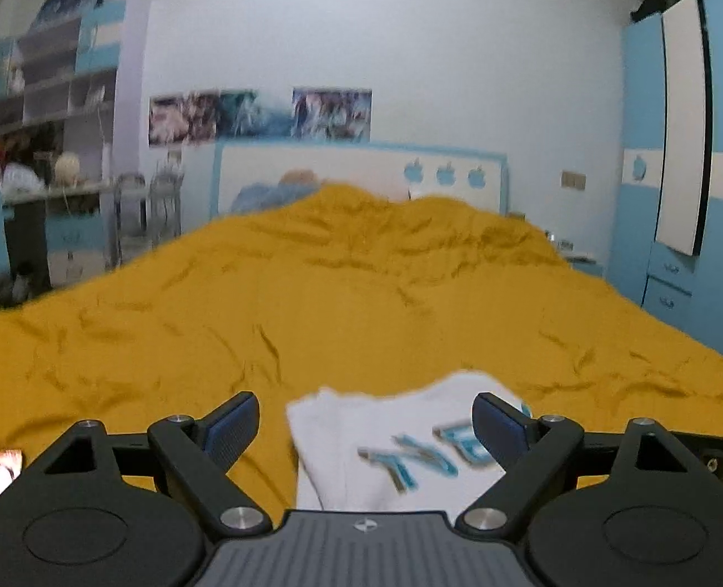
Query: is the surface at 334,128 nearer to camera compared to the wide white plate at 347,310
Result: I don't see a wide white plate.
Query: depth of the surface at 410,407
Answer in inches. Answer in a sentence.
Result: Relative to the camera, the surface at 410,407 sits at a depth of 17.7in.
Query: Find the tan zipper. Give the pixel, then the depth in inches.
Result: I can't find the tan zipper in this picture.
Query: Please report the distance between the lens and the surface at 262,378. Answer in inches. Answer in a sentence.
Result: The camera's distance to the surface at 262,378 comes out to 22.1in.
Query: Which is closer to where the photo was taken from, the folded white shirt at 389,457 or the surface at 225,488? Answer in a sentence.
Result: Of the surface at 225,488 and the folded white shirt at 389,457, the one nearer the lens is the surface at 225,488.
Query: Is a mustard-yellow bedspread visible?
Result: yes
